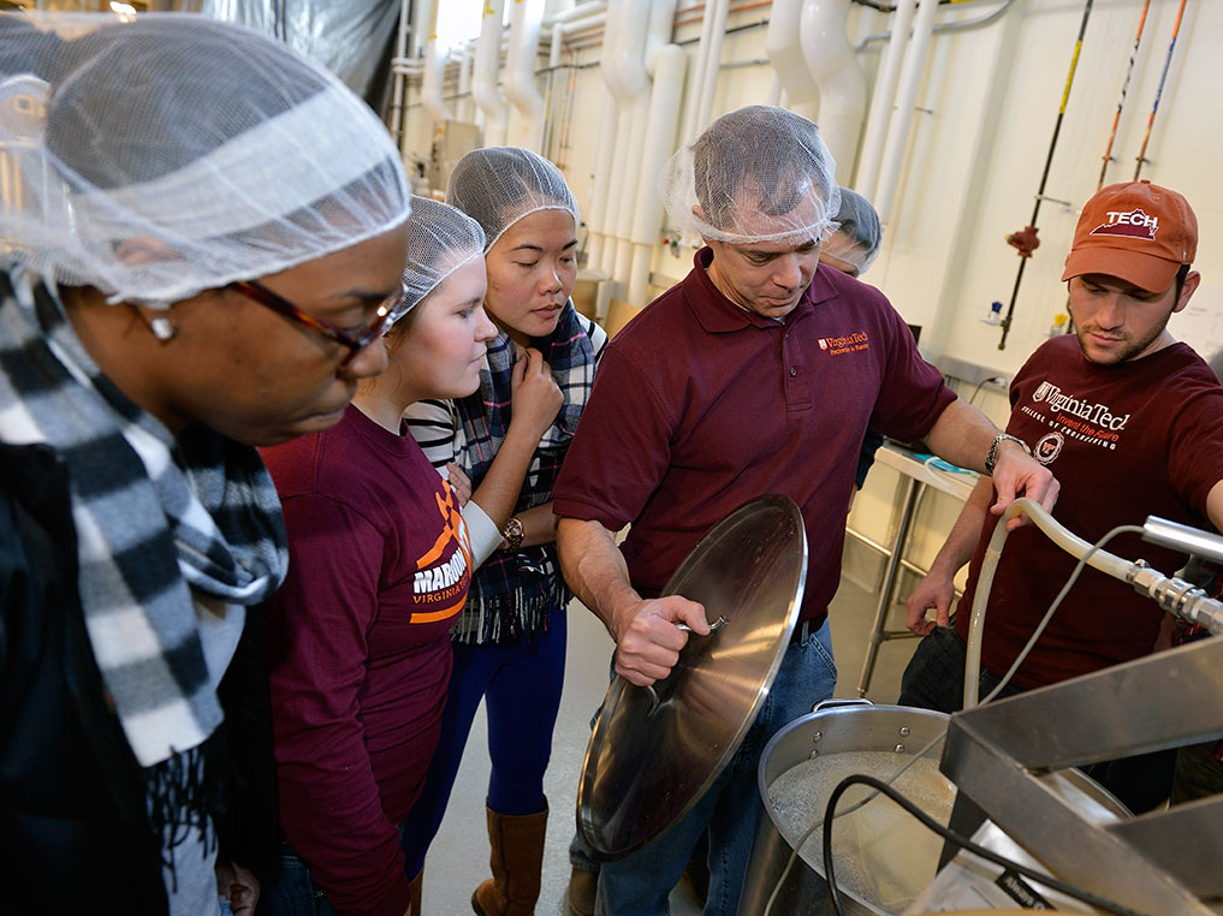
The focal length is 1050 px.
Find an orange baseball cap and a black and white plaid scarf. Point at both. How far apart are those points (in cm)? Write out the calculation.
Orange baseball cap: pixel (1134, 236), depth ~ 161.7 cm
Black and white plaid scarf: pixel (482, 430), depth ~ 177.7 cm
Gap in the image plane ~ 108.6 cm
Depth gap = 177.7 - 161.7 = 16.0 cm
Distance = sqrt(gap in the image plane**2 + depth gap**2) = sqrt(108.6**2 + 16.0**2) = 109.8 cm
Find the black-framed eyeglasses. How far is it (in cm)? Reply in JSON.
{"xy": [322, 326], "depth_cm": 85.5}
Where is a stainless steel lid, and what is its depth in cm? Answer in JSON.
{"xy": [702, 683], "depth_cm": 126.6}
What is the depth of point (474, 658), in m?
1.770
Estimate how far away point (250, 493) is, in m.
1.010
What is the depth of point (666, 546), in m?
1.588
